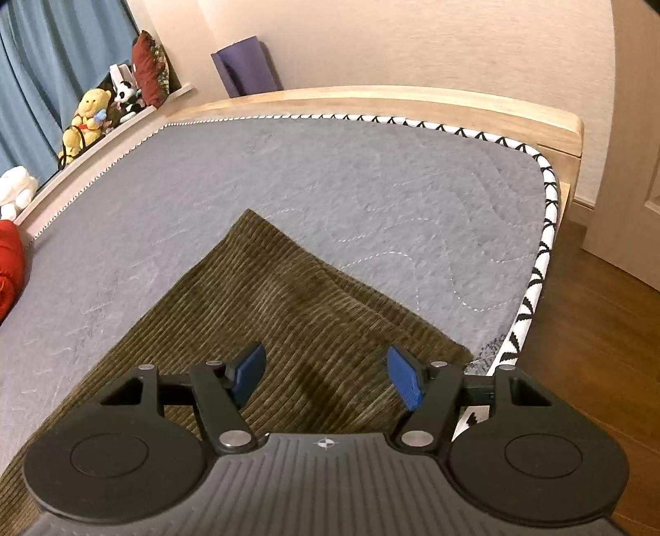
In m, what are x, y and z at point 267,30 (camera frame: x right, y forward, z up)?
(-0.229, 0.872, 0.945)

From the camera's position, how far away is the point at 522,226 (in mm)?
244

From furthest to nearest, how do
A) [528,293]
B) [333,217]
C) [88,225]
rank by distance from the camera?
[88,225] > [333,217] > [528,293]

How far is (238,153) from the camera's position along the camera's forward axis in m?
0.597

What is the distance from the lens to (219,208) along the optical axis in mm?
454

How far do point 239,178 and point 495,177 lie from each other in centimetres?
40.7

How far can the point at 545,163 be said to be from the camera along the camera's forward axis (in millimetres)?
278

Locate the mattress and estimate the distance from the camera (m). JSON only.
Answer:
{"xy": [330, 182], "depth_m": 0.405}

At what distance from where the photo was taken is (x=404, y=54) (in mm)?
693

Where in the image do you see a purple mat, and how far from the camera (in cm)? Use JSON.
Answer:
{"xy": [248, 66], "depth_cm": 94.5}

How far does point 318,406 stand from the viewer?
17.5cm

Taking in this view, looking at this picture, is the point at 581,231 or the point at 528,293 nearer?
the point at 528,293

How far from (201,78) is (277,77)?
0.428 meters

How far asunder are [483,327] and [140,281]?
43.2 cm

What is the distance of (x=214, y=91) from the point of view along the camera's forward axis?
3.929ft

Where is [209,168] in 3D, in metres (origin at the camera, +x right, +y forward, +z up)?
(-0.250, 0.592, 0.235)

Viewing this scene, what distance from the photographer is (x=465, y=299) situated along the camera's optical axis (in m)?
0.220

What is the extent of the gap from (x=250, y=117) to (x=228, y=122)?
10.3 cm

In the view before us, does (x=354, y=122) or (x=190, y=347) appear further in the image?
(x=354, y=122)
